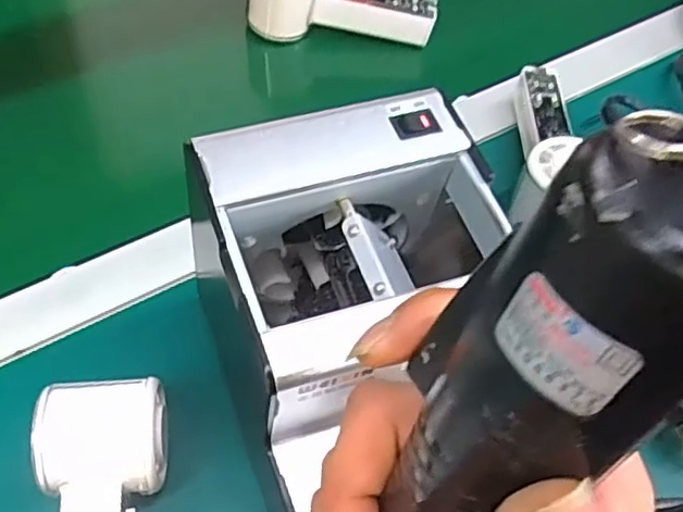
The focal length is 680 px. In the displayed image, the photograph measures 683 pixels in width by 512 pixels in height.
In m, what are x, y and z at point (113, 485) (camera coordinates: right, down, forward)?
(-0.109, 0.110, 0.314)

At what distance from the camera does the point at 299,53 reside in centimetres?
60.3

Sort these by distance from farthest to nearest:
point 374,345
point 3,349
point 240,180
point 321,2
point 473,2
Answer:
point 473,2 → point 321,2 → point 3,349 → point 240,180 → point 374,345

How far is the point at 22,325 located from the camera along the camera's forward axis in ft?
1.33

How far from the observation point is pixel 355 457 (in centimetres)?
17.7

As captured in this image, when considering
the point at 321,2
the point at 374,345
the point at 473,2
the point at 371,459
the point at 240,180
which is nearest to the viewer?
the point at 374,345

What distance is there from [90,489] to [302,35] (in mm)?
416

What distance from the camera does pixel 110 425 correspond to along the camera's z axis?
12.52 inches

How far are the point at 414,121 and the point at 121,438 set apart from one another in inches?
8.01

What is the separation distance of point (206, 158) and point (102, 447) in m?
0.15

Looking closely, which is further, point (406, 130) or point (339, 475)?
point (406, 130)

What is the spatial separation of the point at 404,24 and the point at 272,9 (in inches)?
4.21

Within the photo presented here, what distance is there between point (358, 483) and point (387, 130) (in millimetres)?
182

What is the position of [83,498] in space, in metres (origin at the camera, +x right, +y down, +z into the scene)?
(-0.123, 0.116, 0.313)

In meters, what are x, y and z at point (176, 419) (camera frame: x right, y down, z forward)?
(-0.094, 0.093, 0.381)

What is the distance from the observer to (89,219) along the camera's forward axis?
2.056 ft

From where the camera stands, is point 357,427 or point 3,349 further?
point 3,349

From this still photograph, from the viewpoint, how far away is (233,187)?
0.936ft

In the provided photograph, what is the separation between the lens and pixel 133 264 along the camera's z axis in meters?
0.43

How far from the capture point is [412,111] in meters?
0.32

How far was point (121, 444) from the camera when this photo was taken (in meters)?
0.32

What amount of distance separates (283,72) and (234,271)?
1.250 ft

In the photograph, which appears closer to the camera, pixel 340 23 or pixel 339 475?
pixel 339 475
